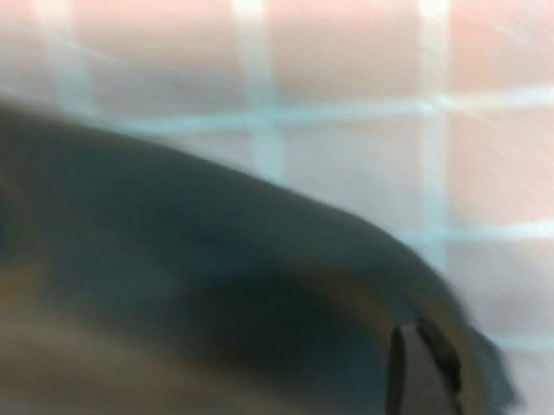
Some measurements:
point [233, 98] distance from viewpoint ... 156 mm
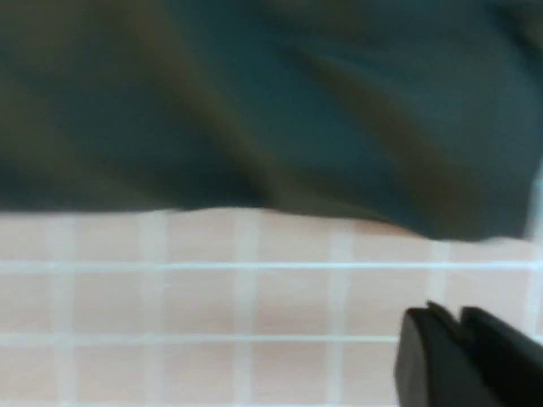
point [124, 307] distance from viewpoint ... 260 mm
